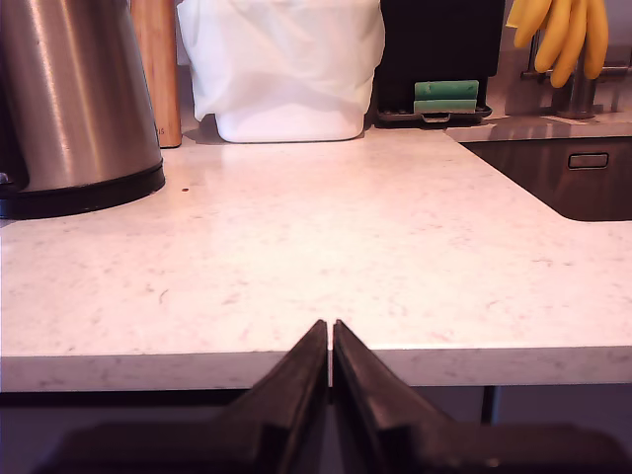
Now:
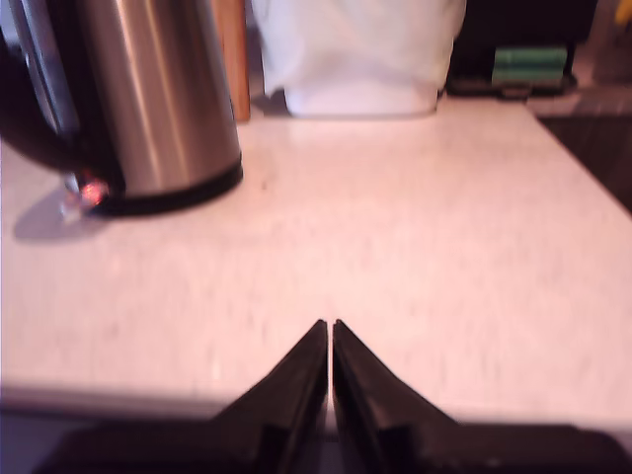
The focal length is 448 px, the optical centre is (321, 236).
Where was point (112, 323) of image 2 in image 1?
out of view
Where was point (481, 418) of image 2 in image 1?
hidden
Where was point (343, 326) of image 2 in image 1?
on the gripper
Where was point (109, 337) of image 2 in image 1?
out of view
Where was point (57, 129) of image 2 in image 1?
out of view
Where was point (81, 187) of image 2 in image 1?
out of view
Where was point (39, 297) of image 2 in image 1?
out of view
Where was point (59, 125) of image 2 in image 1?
out of view
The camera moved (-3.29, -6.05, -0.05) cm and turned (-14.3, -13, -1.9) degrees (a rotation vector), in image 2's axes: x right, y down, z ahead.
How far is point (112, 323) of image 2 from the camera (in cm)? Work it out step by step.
Same point in image 1: out of view, so can't triangulate
Depth ≈ 25.2 cm
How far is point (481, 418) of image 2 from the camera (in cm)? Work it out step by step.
Same point in image 1: hidden, so can't triangulate
Depth ≈ 18.5 cm
